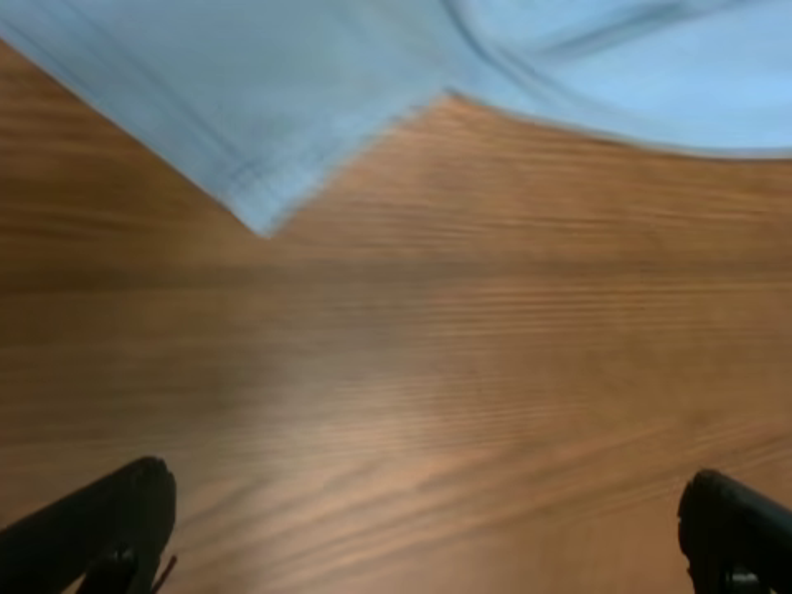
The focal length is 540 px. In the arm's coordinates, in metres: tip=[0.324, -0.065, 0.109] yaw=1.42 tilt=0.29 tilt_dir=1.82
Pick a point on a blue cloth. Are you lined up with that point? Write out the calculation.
Blue cloth: at (254, 84)
Where the gripper would land: (346, 284)
Error right in the picture: about -0.027 m
Error up in the picture: about 0.070 m
Picture right, in the arm's axes = (cos(yaw), sin(yaw)) = (cos(1.42), sin(1.42)) = (0.150, 0.989)
Picture up, in the arm's axes = (-sin(yaw), cos(yaw)) = (-0.989, 0.150)
Move = error right * picture right + error up * picture up = -0.027 * (0.150, 0.989) + 0.070 * (-0.989, 0.150) = (-0.073, -0.016) m
Target = tip + move = (0.324, -0.065) + (-0.073, -0.016) = (0.251, -0.081) m
Length of the move = sqrt((-0.073)^2 + (-0.016)^2) = 0.075 m
Lined up (within 0.02 m)? 0.075 >= 0.02, so no
